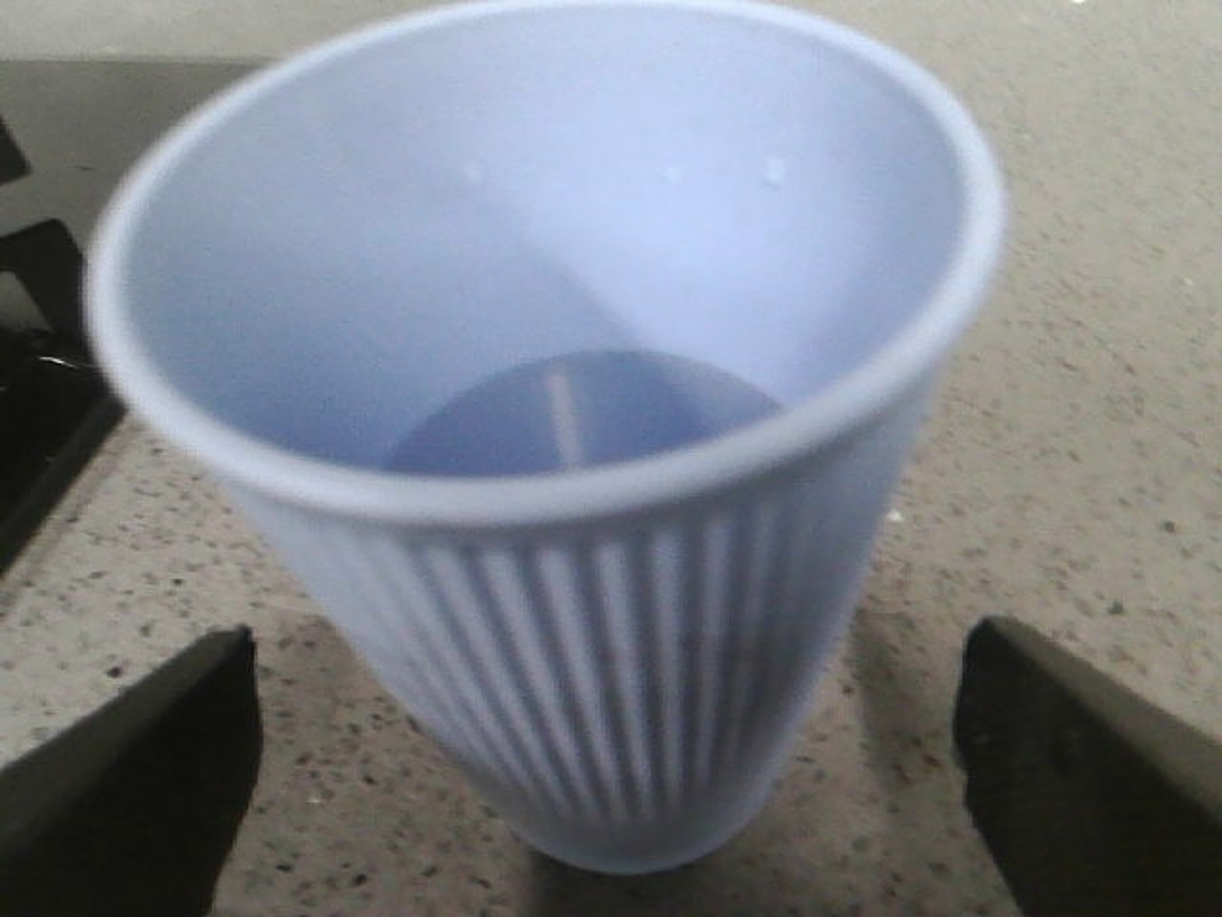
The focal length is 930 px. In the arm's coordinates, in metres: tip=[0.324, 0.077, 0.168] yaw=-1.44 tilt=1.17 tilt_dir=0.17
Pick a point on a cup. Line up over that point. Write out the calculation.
Cup: at (554, 314)
Spot straight below the gripper: (654, 843)
Gap right in the picture ≈ -0.006 m
Gap up in the picture ≈ 0.047 m
Picture right, in the arm's axes = (cos(yaw), sin(yaw)) = (cos(-1.44), sin(-1.44)) = (0.130, -0.991)
Picture up, in the arm's axes = (-sin(yaw), cos(yaw)) = (0.991, 0.130)
Move = gap right × picture right + gap up × picture up = -0.006 × (0.130, -0.991) + 0.047 × (0.991, 0.130) = (0.046, 0.012) m
Goal = tip + move = (0.324, 0.077) + (0.046, 0.012) = (0.370, 0.089) m
Distance to move = √(0.046² + 0.012²) = 0.048 m
Lined up to begin with (within 0.02 m)? 0.048 ≥ 0.02, so no
